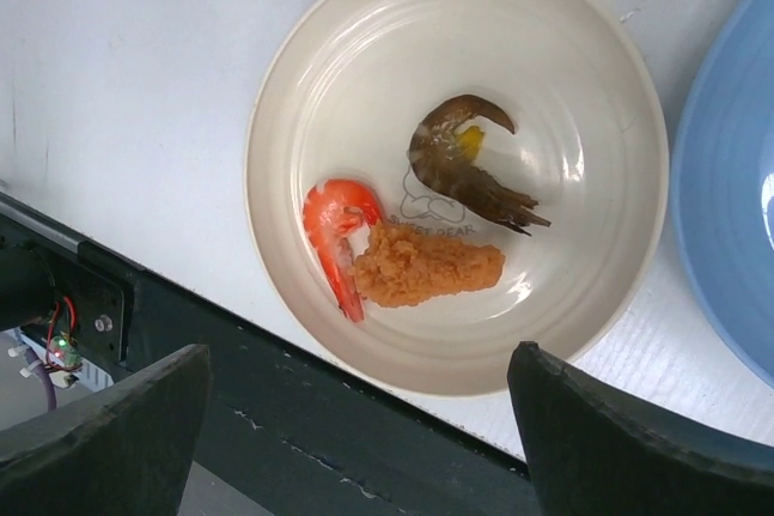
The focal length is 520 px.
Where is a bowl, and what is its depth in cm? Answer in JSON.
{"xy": [379, 56], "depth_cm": 24.8}
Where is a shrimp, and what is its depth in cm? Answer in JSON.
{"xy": [443, 149], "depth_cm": 24.1}
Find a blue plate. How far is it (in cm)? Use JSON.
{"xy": [771, 180], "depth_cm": 19.2}
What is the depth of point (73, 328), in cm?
42.3
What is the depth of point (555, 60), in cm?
21.4
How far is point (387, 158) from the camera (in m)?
0.261
